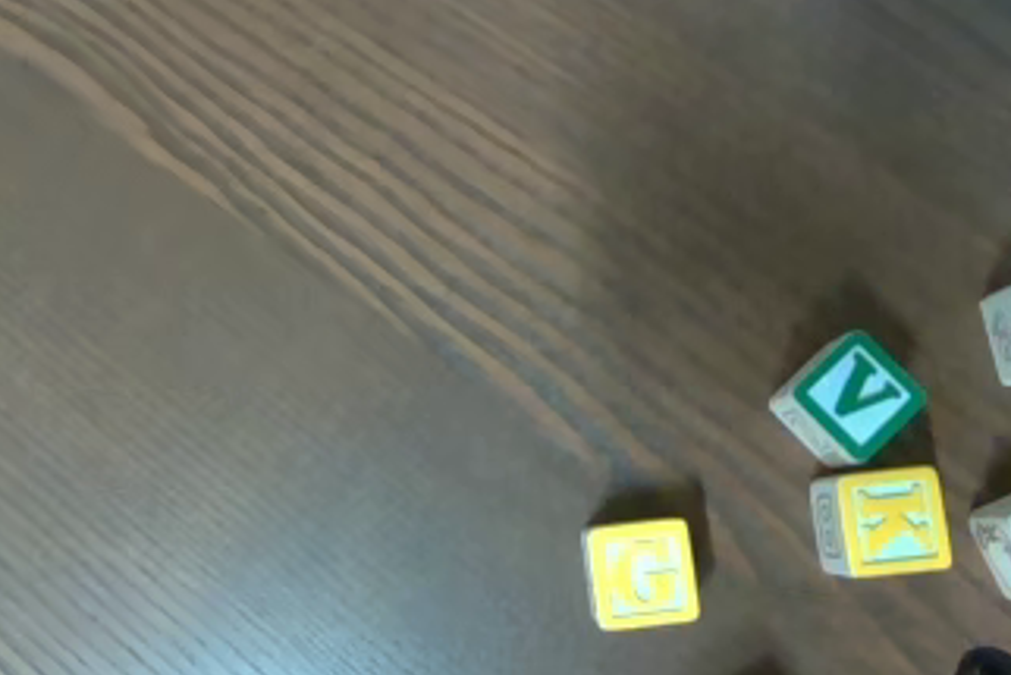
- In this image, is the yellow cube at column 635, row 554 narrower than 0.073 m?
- yes
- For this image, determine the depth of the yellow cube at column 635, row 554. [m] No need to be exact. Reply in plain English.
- 0.31 m, roughly.
